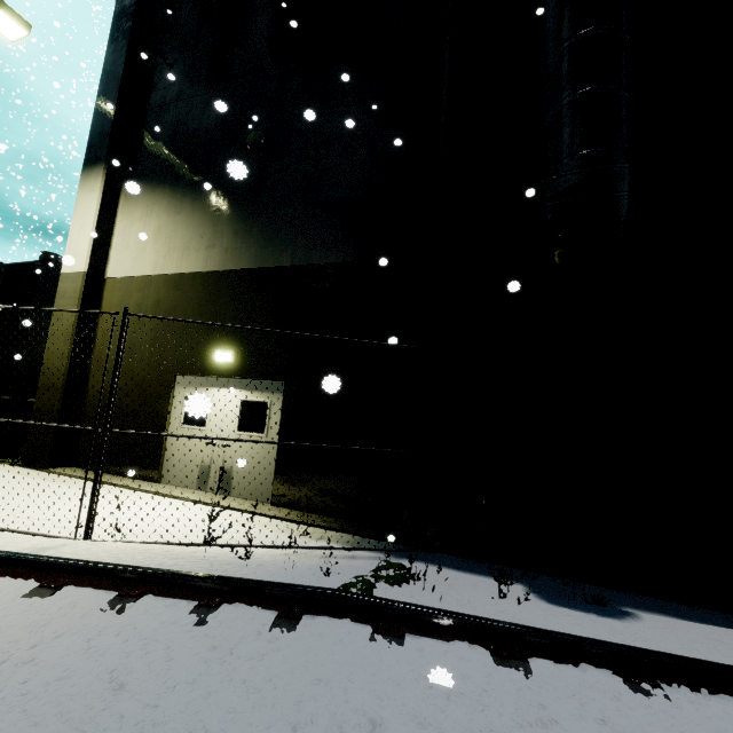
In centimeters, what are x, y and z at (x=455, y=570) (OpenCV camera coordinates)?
(121, 279, 500)

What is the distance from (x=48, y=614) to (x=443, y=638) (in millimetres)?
3112

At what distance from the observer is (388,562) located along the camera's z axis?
3.85 meters

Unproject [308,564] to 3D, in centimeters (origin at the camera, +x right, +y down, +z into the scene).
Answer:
(-70, 238, 441)

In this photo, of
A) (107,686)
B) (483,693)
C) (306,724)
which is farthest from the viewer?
(483,693)

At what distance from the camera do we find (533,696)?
2426 millimetres

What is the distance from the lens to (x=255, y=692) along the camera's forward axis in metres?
2.24

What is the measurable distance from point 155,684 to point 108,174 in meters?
12.0

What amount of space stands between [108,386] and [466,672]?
9988 millimetres

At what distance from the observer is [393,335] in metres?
6.93

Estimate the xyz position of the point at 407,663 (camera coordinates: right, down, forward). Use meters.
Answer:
(0.29, 2.13, 2.63)

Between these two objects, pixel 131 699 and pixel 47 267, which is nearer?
pixel 131 699

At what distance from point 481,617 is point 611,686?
897mm

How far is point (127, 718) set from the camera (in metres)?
1.98

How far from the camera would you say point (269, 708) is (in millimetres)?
2131

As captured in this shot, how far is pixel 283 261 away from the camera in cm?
804

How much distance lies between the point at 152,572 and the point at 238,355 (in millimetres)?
5271

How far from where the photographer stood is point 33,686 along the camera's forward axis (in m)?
2.15

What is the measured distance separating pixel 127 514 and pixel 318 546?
11.6 ft

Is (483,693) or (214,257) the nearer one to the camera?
(483,693)

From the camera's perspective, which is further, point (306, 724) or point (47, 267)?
point (47, 267)

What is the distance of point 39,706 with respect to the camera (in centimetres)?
202

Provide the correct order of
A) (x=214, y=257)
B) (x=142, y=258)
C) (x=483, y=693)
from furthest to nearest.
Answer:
(x=142, y=258)
(x=214, y=257)
(x=483, y=693)
